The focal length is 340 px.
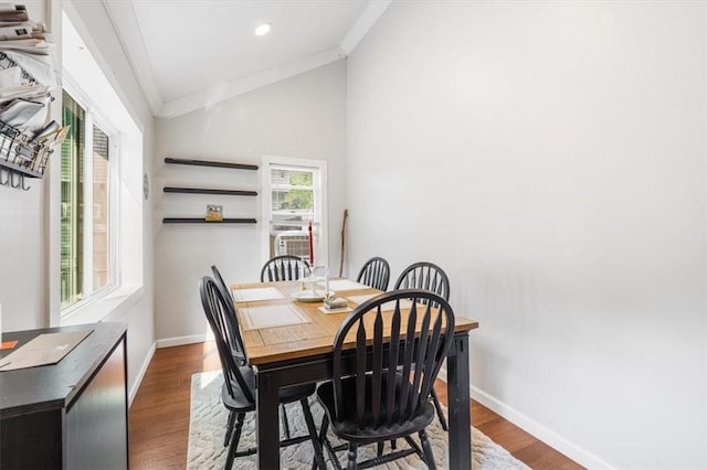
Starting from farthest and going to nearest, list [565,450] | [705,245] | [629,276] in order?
1. [565,450]
2. [629,276]
3. [705,245]

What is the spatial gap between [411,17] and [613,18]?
1969 millimetres

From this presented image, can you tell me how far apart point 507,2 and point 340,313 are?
7.07ft

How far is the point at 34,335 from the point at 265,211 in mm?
3024

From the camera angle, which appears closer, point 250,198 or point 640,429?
point 640,429

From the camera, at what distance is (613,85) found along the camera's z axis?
1.58m

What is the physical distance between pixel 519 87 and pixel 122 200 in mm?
3116

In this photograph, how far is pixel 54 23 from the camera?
1249mm

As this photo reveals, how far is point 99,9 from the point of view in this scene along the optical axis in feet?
5.91

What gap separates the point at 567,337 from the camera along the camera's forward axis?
181 cm

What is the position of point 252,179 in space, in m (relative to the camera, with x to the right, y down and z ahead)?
(-1.15, -0.63, 3.86)

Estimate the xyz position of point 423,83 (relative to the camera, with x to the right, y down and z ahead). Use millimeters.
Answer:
(609, -1318, 2951)

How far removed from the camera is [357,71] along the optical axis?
4.12 metres

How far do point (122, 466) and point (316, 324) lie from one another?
818 millimetres

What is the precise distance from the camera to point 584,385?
1.73 m

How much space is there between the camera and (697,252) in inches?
52.1

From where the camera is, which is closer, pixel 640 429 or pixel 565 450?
pixel 640 429

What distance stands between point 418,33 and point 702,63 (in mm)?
2211

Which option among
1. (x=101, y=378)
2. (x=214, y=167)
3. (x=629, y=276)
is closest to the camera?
(x=101, y=378)

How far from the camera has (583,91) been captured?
5.59ft

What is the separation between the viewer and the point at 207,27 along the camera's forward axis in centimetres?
250

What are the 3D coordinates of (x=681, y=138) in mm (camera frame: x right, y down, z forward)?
(1317, -389, 1368)
